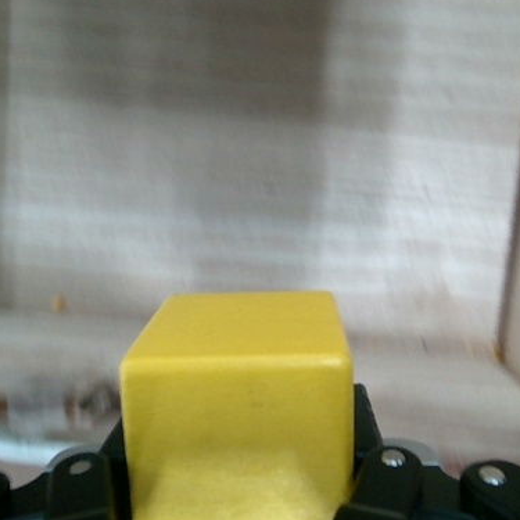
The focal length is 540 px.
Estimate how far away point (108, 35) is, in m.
0.28
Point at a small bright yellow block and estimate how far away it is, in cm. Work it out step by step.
Pixel: (237, 380)
Opposite edges: (124, 419), (352, 419)
Span in pixels = 352 - 124 = 228 px
Real span ≈ 5.0 cm
Distance = focal length × real span / span in pixels = 540 × 5.0 / 228 = 11.8 cm
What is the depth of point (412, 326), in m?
0.28
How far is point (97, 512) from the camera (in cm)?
9.2
